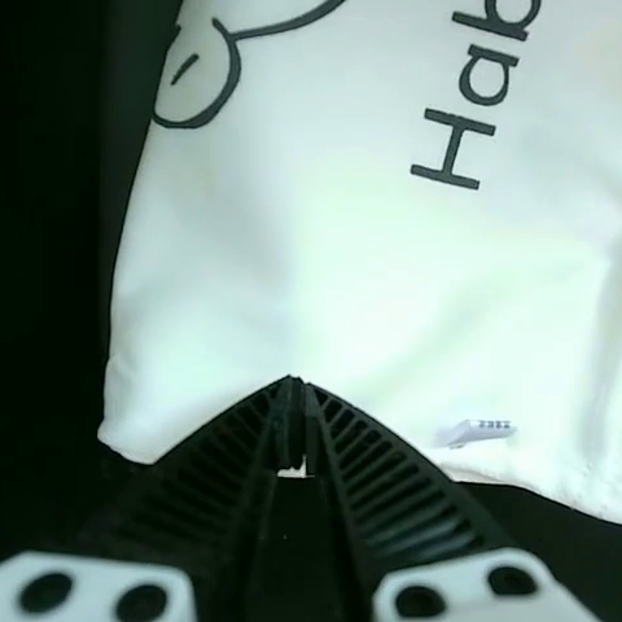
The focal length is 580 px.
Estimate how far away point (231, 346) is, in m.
0.14
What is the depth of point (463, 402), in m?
0.15
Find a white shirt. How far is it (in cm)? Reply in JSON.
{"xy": [429, 259], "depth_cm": 14.7}
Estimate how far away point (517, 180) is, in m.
0.14
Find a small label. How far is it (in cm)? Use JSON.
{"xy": [477, 430], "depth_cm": 15.1}
